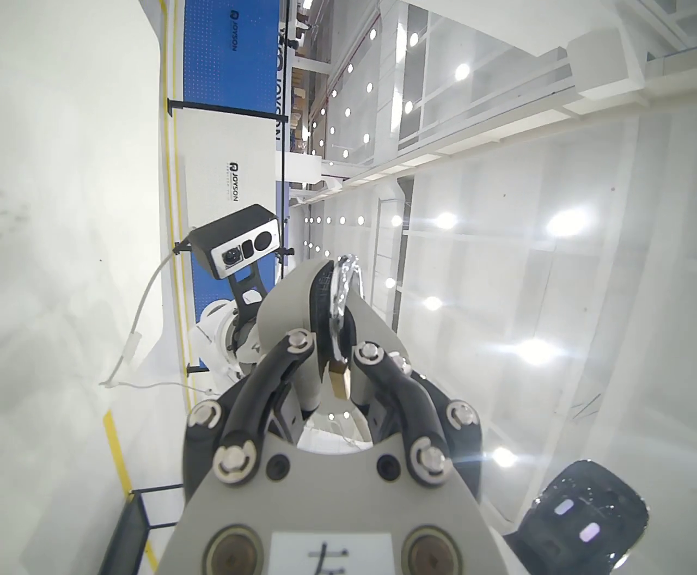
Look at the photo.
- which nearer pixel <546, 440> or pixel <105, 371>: pixel <105, 371>
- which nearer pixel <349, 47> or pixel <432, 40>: pixel <432, 40>
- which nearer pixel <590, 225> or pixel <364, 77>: pixel <590, 225>
